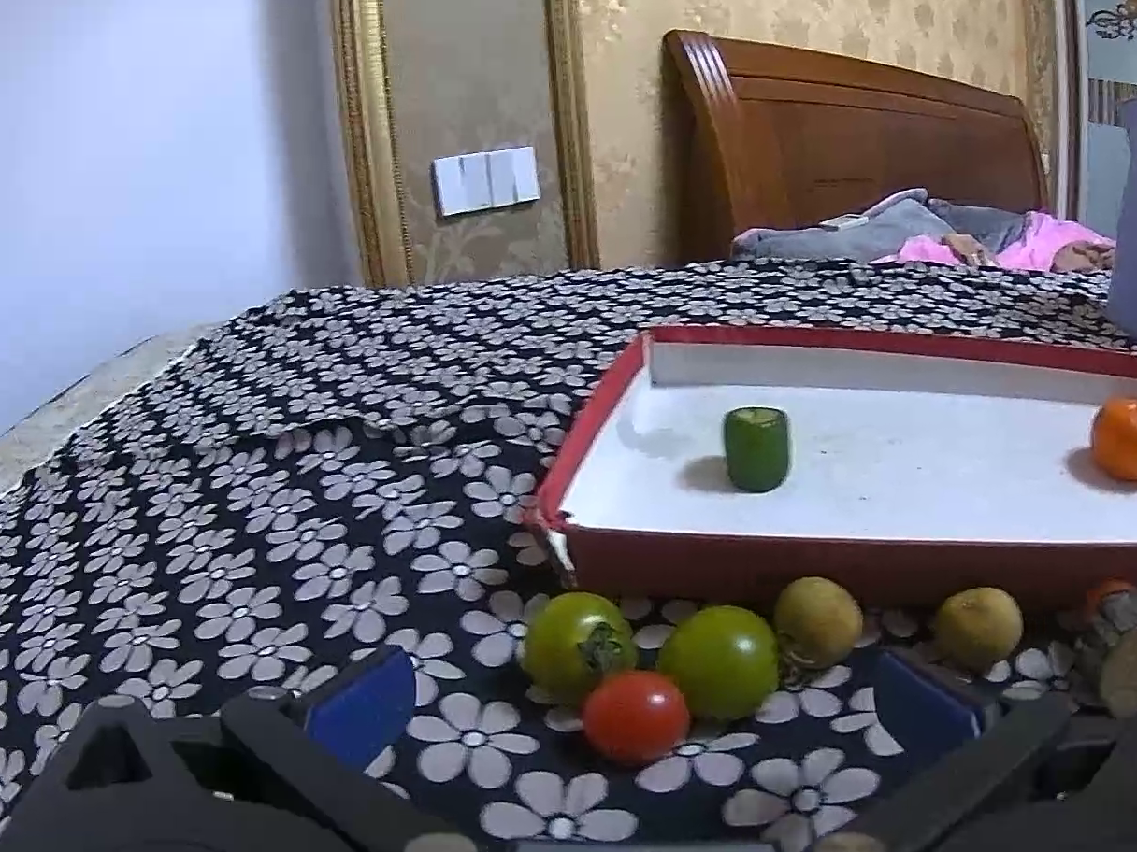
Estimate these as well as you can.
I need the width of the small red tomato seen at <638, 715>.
2.7 cm

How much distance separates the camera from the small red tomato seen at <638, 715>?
17.0 cm

